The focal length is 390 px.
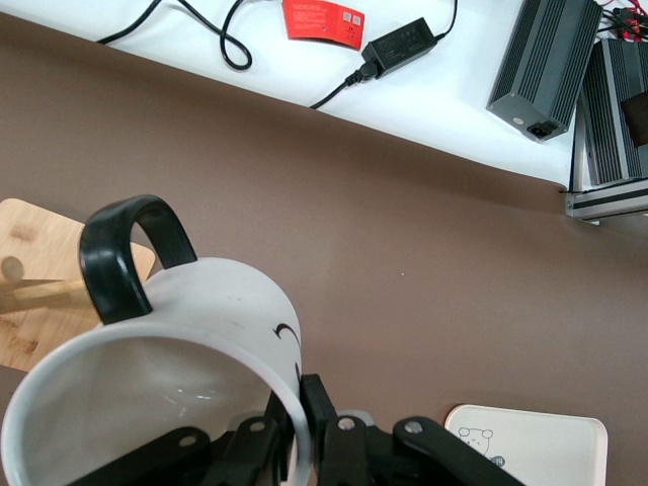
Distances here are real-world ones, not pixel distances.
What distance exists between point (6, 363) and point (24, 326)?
0.128 ft

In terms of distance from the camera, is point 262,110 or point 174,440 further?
point 262,110

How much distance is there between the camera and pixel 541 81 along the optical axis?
1.957 ft

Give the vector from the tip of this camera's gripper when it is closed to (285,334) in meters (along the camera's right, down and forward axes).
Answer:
(-0.007, -0.026, -0.001)

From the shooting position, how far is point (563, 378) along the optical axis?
2.039 ft

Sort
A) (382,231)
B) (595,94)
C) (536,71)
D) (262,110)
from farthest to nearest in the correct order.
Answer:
(595,94)
(536,71)
(382,231)
(262,110)

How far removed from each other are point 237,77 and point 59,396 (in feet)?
1.49

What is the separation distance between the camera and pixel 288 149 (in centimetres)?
51.3

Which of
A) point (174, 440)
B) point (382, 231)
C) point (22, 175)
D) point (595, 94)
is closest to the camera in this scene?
point (174, 440)

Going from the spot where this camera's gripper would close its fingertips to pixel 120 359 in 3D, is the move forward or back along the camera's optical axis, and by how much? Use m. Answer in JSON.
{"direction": "forward", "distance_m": 0.024}

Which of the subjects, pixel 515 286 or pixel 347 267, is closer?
pixel 347 267

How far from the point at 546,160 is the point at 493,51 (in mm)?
201

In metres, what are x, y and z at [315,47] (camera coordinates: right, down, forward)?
(-0.017, -0.280, 0.545)

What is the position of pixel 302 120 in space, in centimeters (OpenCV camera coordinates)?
(-3.3, -16.8, 52.2)

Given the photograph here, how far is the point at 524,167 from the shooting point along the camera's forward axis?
2.101ft

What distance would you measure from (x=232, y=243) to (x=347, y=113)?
24.5cm

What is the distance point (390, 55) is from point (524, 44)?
0.23 m

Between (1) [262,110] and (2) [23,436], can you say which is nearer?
(2) [23,436]

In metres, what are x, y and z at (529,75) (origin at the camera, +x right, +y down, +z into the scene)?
(0.306, -0.261, 0.590)

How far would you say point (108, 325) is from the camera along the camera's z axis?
119mm

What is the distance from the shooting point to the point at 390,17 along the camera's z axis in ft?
1.93

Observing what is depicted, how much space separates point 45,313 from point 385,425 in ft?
1.40

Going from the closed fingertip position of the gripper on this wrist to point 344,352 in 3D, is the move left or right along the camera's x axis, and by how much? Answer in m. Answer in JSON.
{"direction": "right", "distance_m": 0.033}

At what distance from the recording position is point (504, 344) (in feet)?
1.94

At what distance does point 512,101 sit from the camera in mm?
594

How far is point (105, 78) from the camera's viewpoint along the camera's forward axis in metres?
0.45

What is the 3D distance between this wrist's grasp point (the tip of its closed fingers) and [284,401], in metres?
0.04
